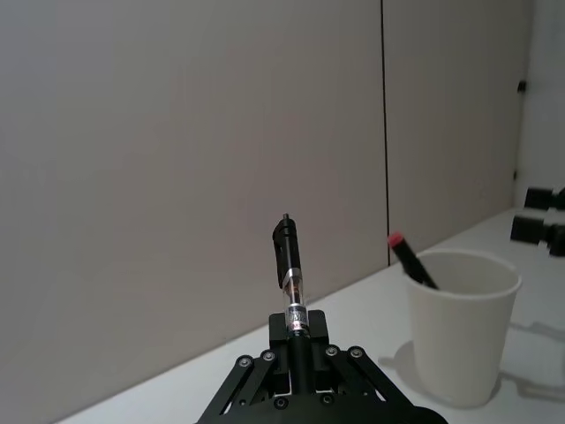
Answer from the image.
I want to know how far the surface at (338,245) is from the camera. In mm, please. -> It's roughly 489 millimeters from the lens.
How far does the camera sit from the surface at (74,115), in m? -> The camera is 0.288 meters from the surface at (74,115).
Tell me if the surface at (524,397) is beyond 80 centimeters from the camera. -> nope
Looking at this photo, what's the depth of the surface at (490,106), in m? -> Roughly 0.640 meters.
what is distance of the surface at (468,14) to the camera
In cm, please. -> About 56.1 centimeters.
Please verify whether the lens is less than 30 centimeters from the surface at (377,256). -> nope
